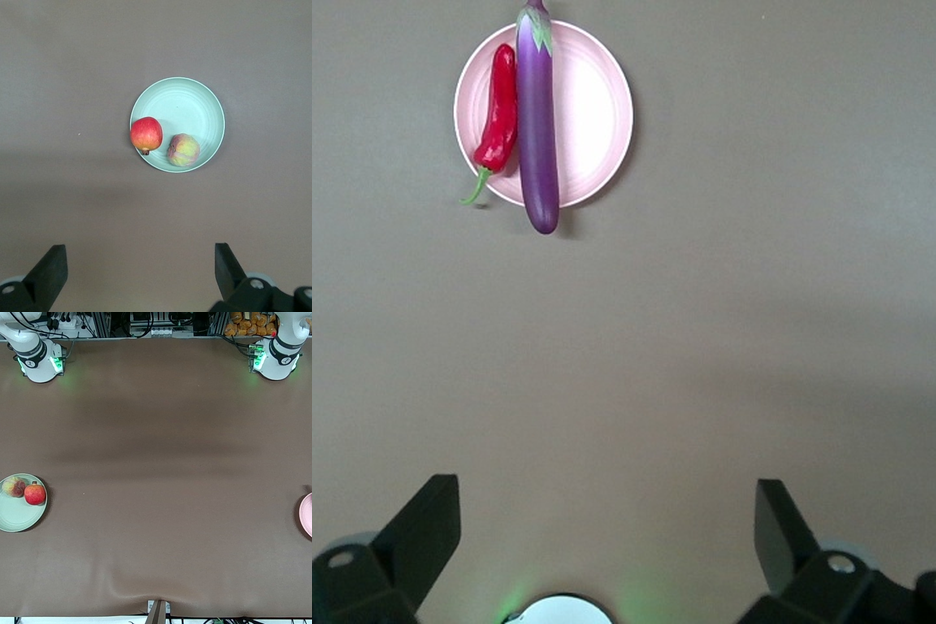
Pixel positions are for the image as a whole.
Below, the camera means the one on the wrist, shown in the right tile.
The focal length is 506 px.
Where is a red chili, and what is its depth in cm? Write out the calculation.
Position in the image: (495, 124)
Opposite edges: (487, 183), (514, 51)
Size in pixels = √((514 − 487)² + (183 − 51)²) = 135 px
Real size ≈ 14.1 cm
Distance from the camera = focal length × real size ÷ size in pixels = 506 × 14.1 ÷ 135 = 52.8 cm
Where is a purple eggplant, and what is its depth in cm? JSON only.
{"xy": [538, 124], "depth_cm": 52.5}
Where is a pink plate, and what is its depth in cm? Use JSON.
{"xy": [590, 117], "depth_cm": 56.2}
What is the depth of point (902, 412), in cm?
61.7
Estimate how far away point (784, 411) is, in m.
0.62
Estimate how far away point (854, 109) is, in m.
0.56
